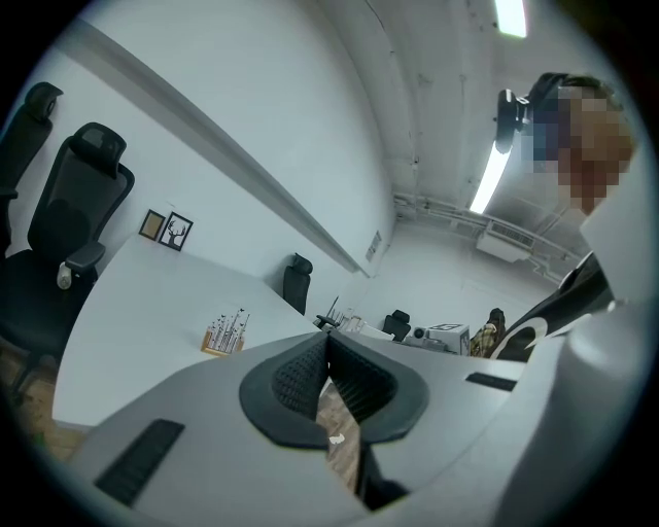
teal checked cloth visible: N
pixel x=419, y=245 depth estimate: 3.02 m
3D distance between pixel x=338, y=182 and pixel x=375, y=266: 2.12 m
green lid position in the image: Not in the image
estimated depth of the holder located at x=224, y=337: 0.34 m
